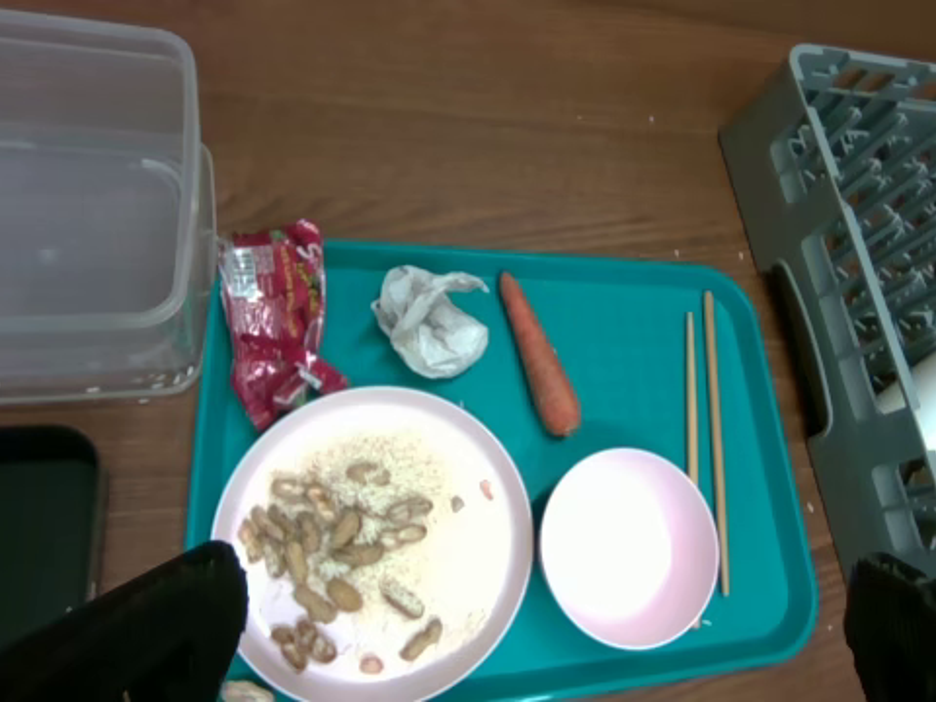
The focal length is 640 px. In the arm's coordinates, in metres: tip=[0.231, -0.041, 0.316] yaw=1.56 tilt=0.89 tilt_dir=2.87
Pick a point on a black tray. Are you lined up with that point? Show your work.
Black tray: at (2, 527)
Going straight down, the gripper lands at: (381, 605)
Offset right in the image: about -0.204 m
Offset up in the image: about 0.036 m
Image right, in the arm's axes = (cos(yaw), sin(yaw)) = (cos(1.56), sin(1.56)) = (0.011, 1.000)
Image up, in the arm's axes = (-sin(yaw), cos(yaw)) = (-1.000, 0.011)
Move = offset right * image right + offset up * image up = -0.204 * (0.011, 1.000) + 0.036 * (-1.000, 0.011) = (-0.038, -0.204) m
Target = tip + move = (0.231, -0.041) + (-0.038, -0.204) = (0.193, -0.245) m
Distance to move = sqrt((-0.038)^2 + (-0.204)^2) = 0.208 m
Lined up (within 0.02 m)? 0.208 >= 0.02, so no
